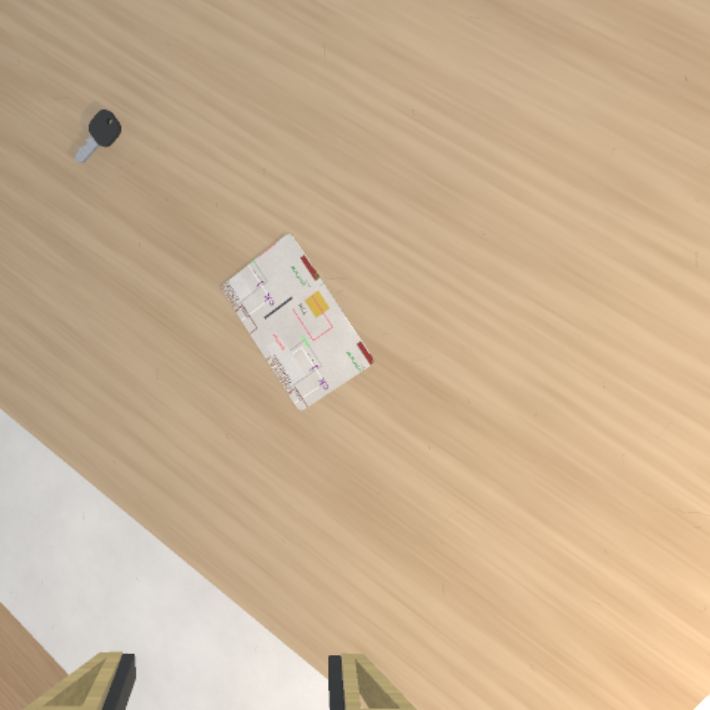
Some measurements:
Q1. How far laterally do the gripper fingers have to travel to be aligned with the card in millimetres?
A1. right: 5 millimeters

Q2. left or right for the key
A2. left

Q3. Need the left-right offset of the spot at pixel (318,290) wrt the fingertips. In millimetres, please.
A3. right: 18 millimeters

